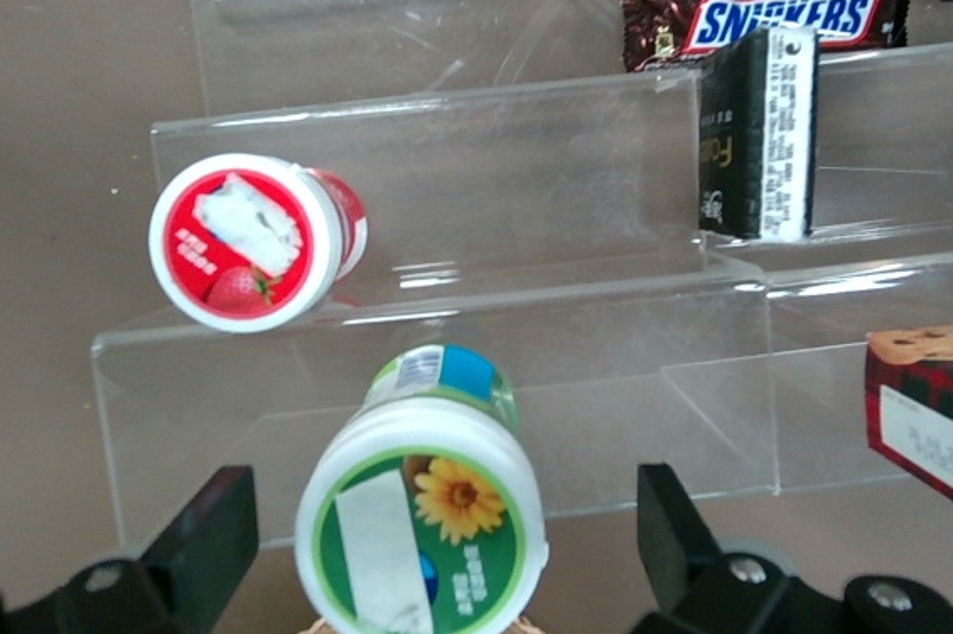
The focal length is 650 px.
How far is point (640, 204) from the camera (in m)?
0.298
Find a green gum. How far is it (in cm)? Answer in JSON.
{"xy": [424, 543], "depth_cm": 13.6}
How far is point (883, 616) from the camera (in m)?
0.086
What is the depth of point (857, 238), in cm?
36.1
